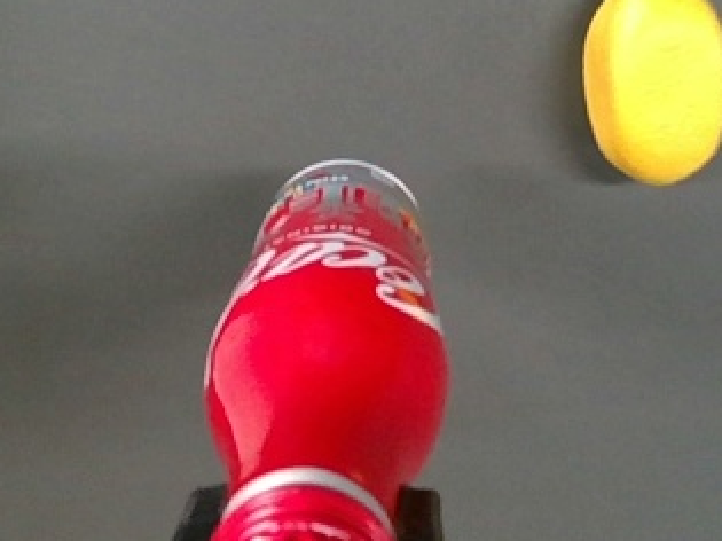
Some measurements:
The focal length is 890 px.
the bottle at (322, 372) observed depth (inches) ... 6.3
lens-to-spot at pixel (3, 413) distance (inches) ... 16.2
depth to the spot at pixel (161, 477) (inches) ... 16.7
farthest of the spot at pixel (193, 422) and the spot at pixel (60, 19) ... spot at pixel (193, 422)
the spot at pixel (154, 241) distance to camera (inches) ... 15.2
